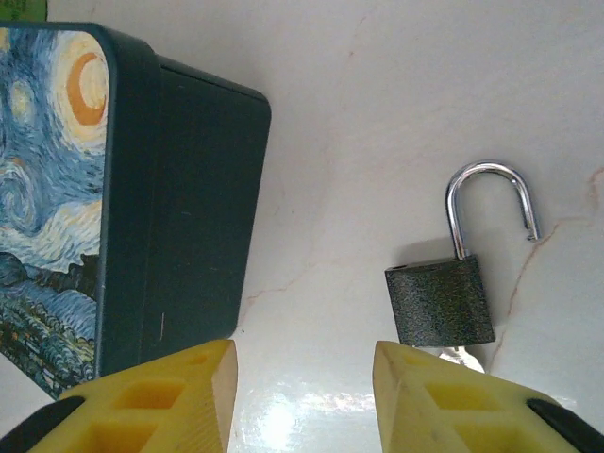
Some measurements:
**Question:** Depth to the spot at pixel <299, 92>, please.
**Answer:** 6.2 inches

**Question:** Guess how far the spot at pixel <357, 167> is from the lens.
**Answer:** 5.8 inches

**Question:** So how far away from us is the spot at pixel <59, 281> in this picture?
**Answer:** 4.9 inches

